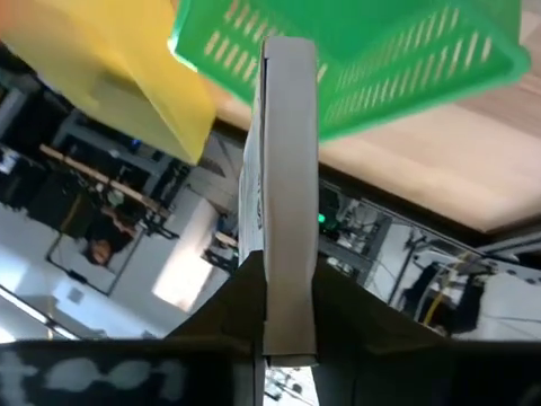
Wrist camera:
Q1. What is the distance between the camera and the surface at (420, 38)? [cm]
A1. Roughly 18.2 centimeters.

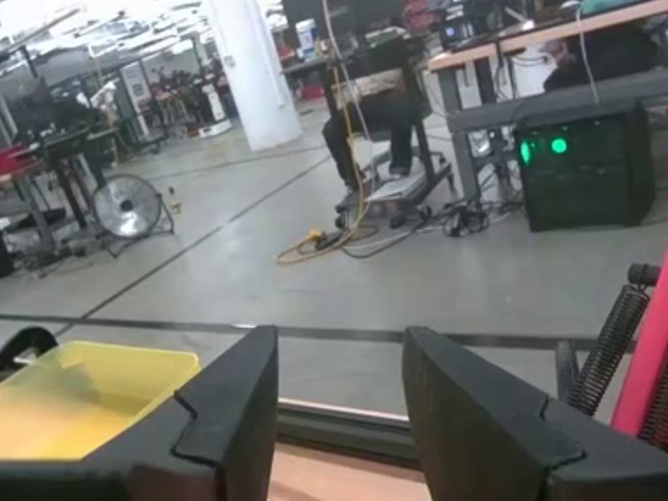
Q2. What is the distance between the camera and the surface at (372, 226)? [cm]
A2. Roughly 333.5 centimeters.

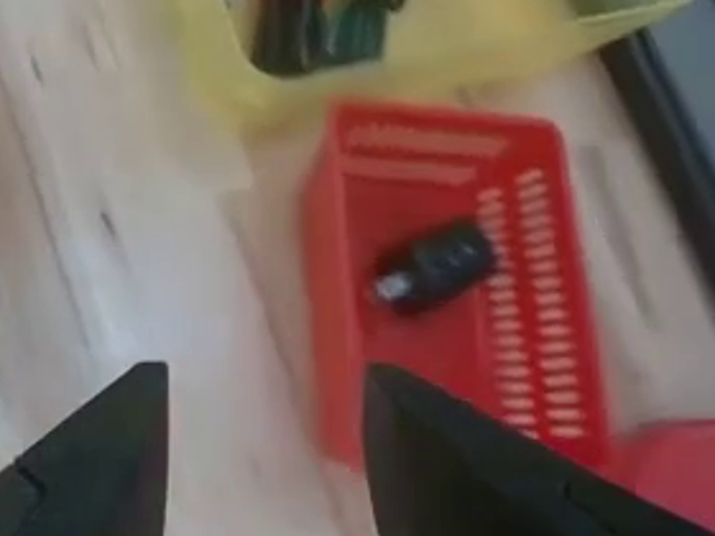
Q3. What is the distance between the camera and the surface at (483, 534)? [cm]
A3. Roughly 7.6 centimeters.

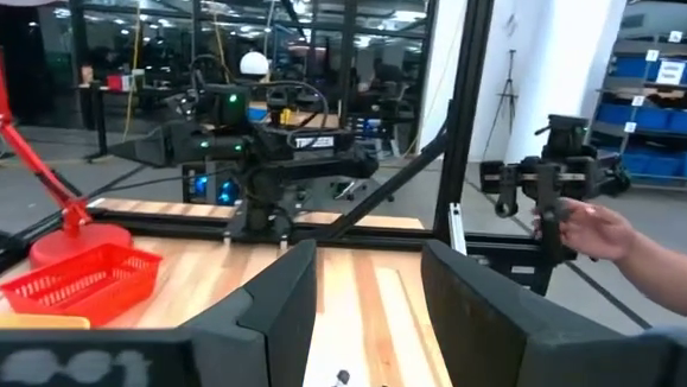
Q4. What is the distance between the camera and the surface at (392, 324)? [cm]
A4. Roughly 53.6 centimeters.

